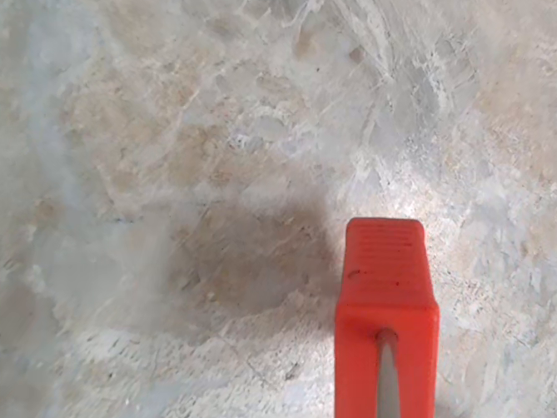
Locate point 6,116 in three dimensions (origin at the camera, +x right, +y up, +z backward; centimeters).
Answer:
(-5.9, 2.0, -13.5)

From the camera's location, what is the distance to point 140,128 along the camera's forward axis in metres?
0.14

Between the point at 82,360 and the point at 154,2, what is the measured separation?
8.2cm

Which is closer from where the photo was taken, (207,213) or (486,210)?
(207,213)

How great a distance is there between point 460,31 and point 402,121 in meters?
0.04

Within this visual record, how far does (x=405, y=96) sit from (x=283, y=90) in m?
0.04

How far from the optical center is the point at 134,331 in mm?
148

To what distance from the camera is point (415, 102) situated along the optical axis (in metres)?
0.17

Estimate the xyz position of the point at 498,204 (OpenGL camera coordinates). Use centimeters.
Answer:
(7.9, 0.1, -19.1)

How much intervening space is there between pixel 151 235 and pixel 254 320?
36 millimetres

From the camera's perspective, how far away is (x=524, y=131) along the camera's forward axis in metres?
0.19

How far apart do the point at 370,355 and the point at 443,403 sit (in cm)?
9.3

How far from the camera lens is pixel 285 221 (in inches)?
6.33

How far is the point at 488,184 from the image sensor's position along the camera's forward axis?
0.618 feet

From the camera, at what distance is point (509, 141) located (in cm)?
19.1

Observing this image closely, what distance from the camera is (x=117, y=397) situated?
0.485 feet

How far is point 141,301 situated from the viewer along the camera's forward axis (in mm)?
148

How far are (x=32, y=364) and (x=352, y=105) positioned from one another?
0.331 feet

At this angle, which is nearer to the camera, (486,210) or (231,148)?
(231,148)

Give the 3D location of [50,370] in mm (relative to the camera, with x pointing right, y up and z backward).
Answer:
(-50, -34, -142)
